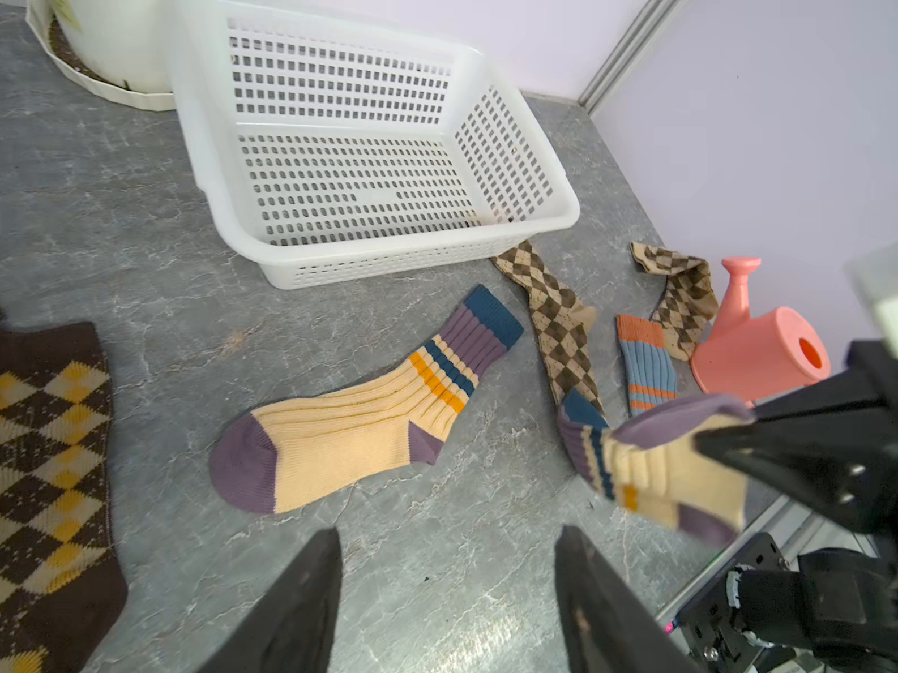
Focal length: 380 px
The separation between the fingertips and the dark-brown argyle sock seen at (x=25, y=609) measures 276 mm.
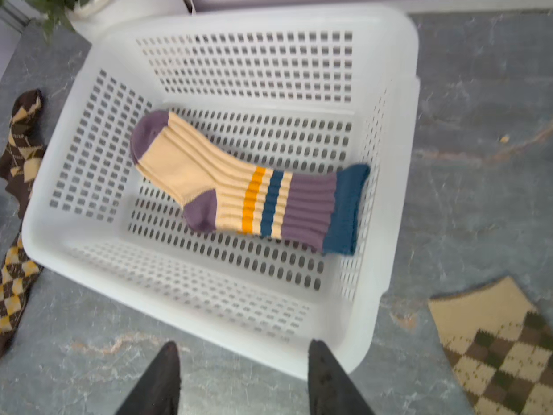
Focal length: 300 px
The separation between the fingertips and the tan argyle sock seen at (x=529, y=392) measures 267 mm.
